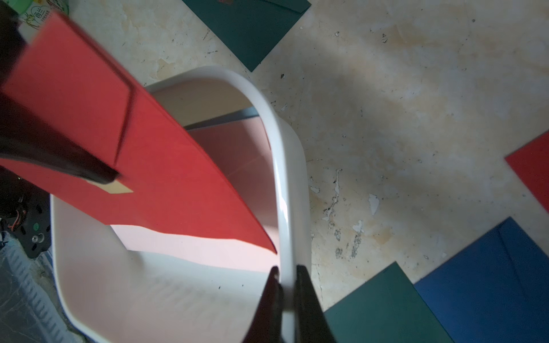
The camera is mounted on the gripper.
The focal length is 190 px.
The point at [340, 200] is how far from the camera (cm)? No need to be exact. around 21 cm
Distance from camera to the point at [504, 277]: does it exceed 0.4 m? no
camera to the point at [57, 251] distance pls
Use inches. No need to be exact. around 6 in
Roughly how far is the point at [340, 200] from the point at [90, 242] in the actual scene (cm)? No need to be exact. around 25 cm
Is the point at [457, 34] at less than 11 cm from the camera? no
